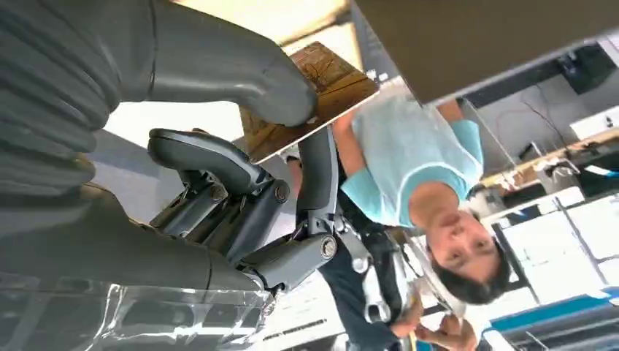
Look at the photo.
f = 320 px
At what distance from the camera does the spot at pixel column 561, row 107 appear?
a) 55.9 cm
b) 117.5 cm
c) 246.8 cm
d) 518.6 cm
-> c
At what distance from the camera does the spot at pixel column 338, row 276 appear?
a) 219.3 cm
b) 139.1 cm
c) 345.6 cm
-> a
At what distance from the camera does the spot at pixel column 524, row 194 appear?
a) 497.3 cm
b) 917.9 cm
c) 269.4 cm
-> c
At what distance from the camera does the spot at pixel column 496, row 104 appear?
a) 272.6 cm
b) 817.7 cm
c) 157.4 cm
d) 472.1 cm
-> a
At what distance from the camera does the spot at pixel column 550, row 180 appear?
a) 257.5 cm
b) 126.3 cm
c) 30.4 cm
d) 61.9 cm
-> a
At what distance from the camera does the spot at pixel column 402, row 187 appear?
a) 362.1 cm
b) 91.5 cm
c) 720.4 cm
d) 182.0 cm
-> b
